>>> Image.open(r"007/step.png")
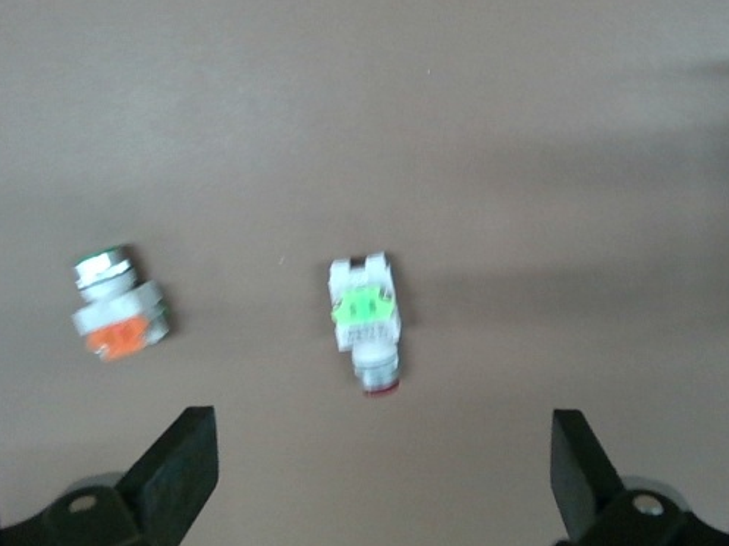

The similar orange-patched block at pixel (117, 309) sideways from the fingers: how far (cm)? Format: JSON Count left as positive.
{"left_cm": 16.7}
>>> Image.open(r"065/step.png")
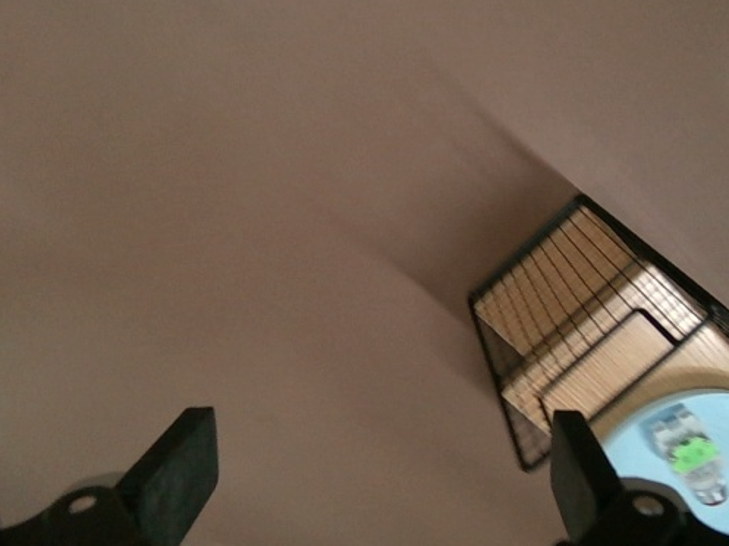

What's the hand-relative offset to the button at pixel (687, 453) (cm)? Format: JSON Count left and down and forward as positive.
{"left_cm": -21.6, "down_cm": 13.5, "forward_cm": 26.0}
